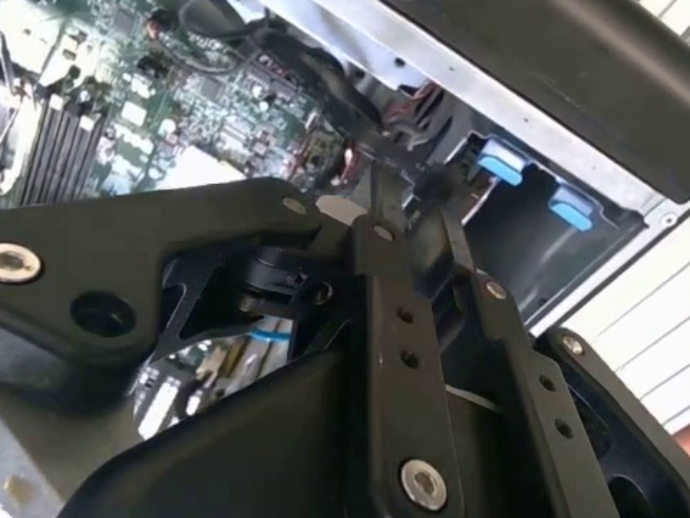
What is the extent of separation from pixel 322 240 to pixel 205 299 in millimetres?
26

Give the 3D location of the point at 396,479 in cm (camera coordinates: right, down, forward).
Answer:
(0.6, 2.5, 6.5)

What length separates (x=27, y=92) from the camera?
369 millimetres

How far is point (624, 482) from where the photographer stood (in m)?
0.097

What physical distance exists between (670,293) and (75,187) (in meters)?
0.423

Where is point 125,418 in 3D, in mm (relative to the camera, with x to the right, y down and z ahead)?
(-27, 20, 74)

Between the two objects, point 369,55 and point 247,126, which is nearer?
point 369,55

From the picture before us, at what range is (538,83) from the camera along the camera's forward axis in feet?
0.535

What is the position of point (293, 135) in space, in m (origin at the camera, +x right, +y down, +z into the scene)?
(-0.032, -0.077, 0.356)

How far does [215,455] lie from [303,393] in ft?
0.055

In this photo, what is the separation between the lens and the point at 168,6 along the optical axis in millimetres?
325

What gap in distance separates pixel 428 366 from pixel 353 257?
0.107 ft

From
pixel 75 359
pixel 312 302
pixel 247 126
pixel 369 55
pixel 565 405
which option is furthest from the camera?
pixel 247 126

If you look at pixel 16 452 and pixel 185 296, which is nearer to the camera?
pixel 16 452

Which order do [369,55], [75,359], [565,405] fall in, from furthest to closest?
[369,55] > [565,405] > [75,359]

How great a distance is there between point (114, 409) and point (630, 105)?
158 mm

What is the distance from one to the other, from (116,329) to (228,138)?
30.7 cm

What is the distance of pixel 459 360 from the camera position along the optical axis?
116mm

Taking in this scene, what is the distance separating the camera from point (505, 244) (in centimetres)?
28.4

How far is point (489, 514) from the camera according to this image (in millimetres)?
75

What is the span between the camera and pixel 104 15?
13.07 inches

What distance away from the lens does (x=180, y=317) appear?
103 mm
